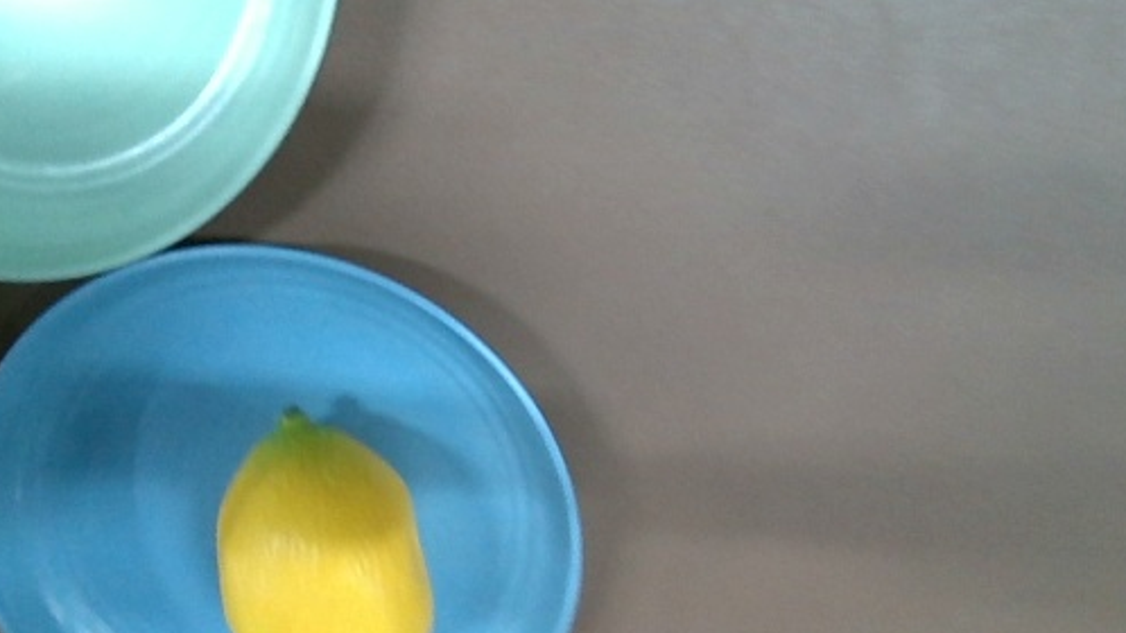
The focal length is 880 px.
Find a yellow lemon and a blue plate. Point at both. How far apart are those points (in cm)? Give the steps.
Yellow lemon: at (324, 568), depth ≈ 23.3 cm
Blue plate: at (84, 496), depth ≈ 29.0 cm
Offset in the image plane ≈ 9.2 cm
Depth offset = 29.0 - 23.3 = 5.7 cm
Straight-line distance = sqrt(offset in the image plane^2 + depth offset^2) = sqrt(9.2^2 + 5.7^2) = 10.8 cm
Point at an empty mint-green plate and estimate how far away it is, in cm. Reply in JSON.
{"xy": [39, 21], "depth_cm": 24.7}
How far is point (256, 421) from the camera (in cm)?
28.4
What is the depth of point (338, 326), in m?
0.268
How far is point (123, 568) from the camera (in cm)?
30.0
